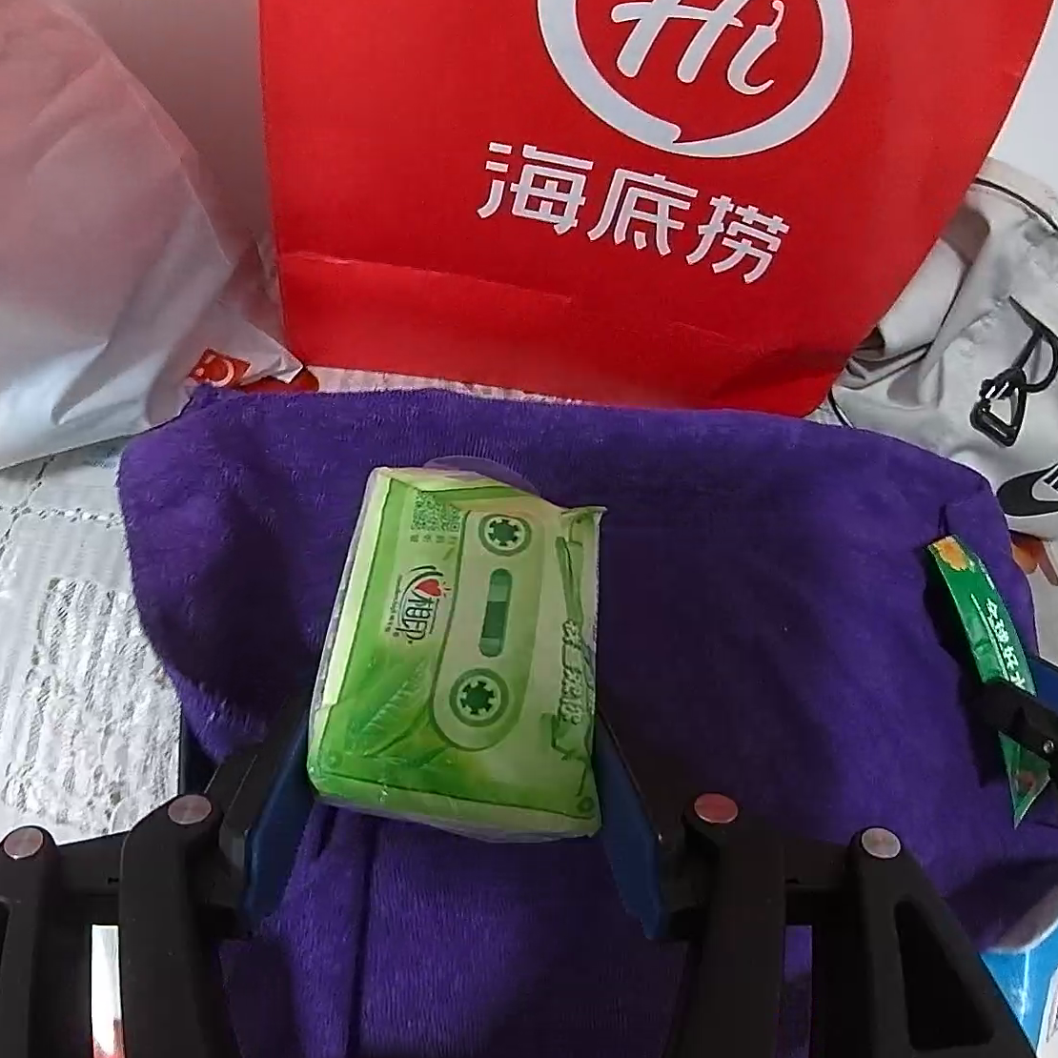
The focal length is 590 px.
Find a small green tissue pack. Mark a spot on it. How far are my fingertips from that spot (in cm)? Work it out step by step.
Where the fingertips would meet: pixel (450, 699), depth ≈ 13.1 cm
Small green tissue pack: pixel (452, 703), depth ≈ 9.5 cm
Forward = object depth − fingertip depth = 9.5 − 13.1 = -3.6 cm
Right of the fingertips ≈ 0.0 cm
Down from the fingertips ≈ -0.9 cm
Straight-line distance = √(forward² + right² + down²) = √((-3.6)² + 0.0² + (-0.9)²) = 3.7 cm
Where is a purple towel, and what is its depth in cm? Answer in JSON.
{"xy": [425, 975], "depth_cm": 12.3}
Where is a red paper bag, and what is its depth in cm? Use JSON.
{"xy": [653, 145], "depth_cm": 12.6}
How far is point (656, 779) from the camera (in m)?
0.080
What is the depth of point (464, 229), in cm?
16.0
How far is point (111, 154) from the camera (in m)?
0.116
